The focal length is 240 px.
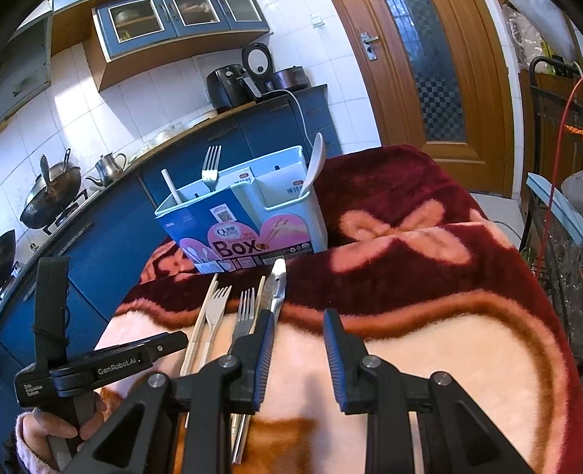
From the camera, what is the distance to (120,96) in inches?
33.86

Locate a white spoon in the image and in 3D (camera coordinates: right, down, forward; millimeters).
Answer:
(314,164), at (22, -70, 225)

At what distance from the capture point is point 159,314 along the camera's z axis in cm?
27.3

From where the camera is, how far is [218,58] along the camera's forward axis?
49.11 inches

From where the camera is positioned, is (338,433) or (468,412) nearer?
(468,412)

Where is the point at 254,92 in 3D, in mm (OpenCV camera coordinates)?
(-193, -741, 1060)

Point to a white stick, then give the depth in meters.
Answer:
(170, 188), 0.301 meters

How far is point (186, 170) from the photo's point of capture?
2.519 ft

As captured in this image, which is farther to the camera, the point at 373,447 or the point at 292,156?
the point at 292,156

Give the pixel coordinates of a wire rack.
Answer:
(569, 269)

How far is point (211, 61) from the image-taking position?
1.22 meters

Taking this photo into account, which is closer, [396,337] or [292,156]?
[396,337]

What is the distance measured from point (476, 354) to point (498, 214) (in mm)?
1334

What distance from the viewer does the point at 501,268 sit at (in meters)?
0.15

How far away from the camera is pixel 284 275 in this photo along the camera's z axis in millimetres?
248

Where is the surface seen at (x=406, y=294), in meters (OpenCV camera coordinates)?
(0.094, 0.046, 0.177)

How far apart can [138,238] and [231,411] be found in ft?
2.50

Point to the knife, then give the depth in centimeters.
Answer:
(277, 286), 23.5 centimeters

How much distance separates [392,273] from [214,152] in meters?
0.26

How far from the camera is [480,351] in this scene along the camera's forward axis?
0.365ft

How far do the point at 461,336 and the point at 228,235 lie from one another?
0.784 ft

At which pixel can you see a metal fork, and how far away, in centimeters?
(211, 168), 28.7 centimeters

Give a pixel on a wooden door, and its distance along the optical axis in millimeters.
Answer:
(426, 82), 957 millimeters
